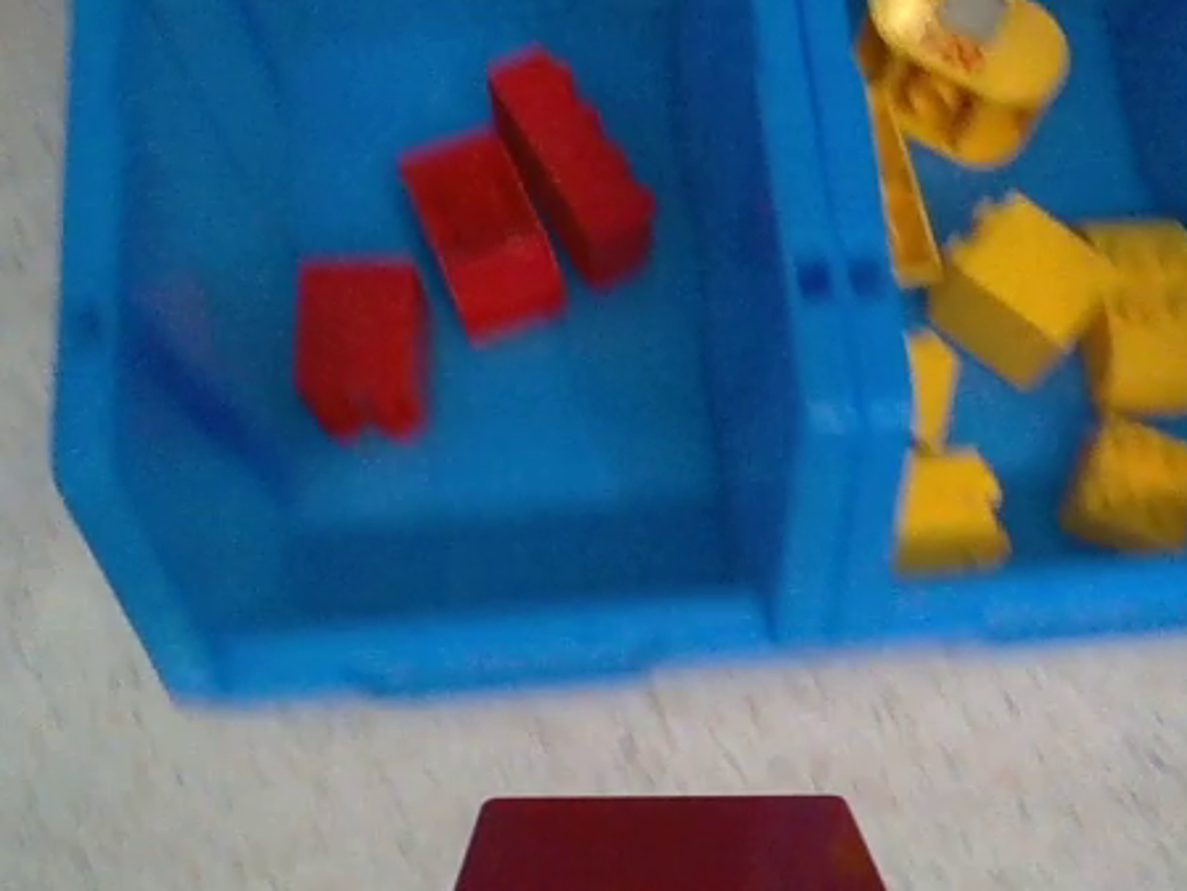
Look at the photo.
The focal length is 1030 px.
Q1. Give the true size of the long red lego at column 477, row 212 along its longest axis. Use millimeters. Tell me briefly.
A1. In real life, the long red lego at column 477, row 212 is about 59 mm long.

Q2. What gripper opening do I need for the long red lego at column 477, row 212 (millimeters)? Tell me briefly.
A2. The long red lego at column 477, row 212 is approximately 31 mm in width.

